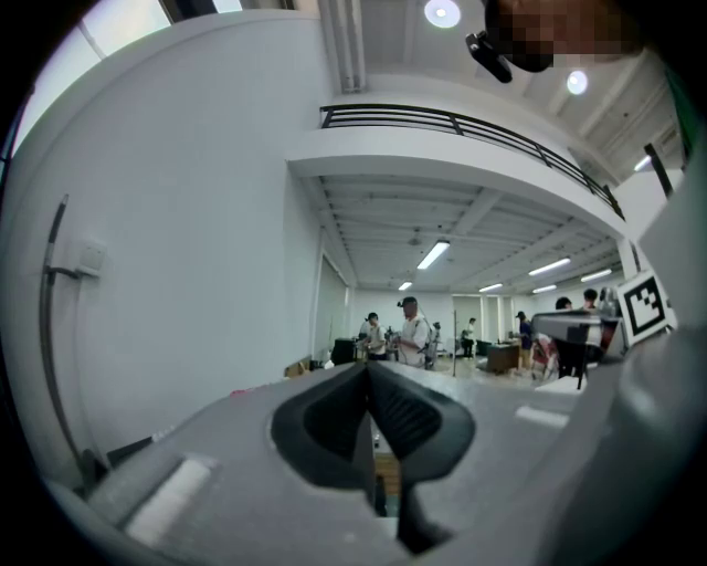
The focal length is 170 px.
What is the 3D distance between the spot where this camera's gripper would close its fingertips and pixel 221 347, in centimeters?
91.8

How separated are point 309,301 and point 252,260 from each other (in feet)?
3.414

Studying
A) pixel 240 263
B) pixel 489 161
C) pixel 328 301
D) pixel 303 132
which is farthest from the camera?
pixel 328 301

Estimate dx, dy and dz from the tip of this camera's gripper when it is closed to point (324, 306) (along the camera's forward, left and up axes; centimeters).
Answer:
(277.6, 63.7, -44.2)

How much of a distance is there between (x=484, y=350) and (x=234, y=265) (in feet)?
20.275

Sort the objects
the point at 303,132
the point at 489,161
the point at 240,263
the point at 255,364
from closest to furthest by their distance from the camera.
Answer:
the point at 240,263, the point at 255,364, the point at 489,161, the point at 303,132

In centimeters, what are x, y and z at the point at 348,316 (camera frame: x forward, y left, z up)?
(458.4, 31.3, -106.3)

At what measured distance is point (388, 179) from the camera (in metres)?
1.574

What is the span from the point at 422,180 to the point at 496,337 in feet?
17.380

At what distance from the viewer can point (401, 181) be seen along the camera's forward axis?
157.9 cm

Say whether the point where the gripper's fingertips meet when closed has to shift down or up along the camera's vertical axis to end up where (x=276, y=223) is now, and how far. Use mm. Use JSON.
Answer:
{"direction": "up", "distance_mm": 458}

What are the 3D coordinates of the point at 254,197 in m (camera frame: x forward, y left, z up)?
(0.842, 0.630, 0.490)

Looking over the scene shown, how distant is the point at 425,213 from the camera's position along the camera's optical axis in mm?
2045

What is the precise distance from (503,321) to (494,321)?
276 millimetres

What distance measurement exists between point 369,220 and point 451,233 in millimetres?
1285

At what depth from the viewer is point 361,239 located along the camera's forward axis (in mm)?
2866

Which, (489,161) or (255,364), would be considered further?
(489,161)

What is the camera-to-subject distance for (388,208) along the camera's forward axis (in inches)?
79.25

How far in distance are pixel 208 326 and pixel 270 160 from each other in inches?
42.23

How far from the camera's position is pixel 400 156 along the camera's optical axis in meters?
1.058

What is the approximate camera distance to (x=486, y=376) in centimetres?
299.8

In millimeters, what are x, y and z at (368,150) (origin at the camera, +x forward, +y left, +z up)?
(1085, -66, 978)

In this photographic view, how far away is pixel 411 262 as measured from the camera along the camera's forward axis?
3716mm

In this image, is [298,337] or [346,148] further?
[298,337]

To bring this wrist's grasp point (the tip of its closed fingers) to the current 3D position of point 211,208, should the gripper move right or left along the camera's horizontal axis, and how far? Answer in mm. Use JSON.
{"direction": "left", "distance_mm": 671}

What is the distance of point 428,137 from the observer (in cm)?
107.9

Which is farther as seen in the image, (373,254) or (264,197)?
(373,254)
